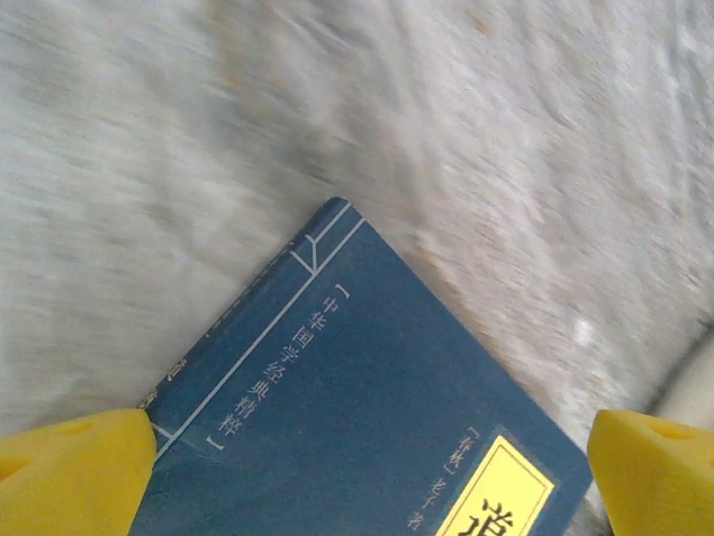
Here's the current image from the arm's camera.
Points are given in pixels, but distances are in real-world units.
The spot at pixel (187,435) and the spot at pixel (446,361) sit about 7.1 cm from each other.
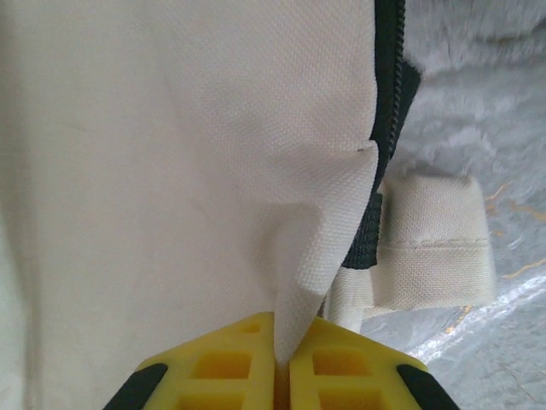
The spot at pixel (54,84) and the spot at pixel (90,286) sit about 10.7 cm from each other.
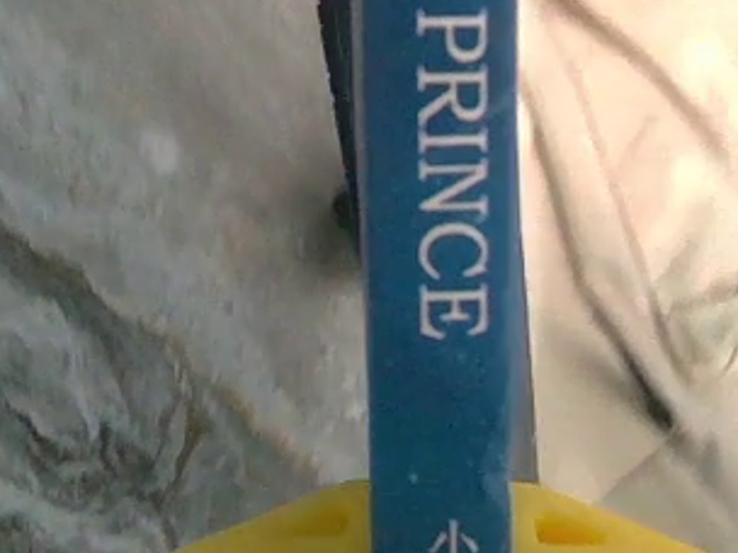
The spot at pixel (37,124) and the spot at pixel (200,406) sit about 7.0 cm from each other.
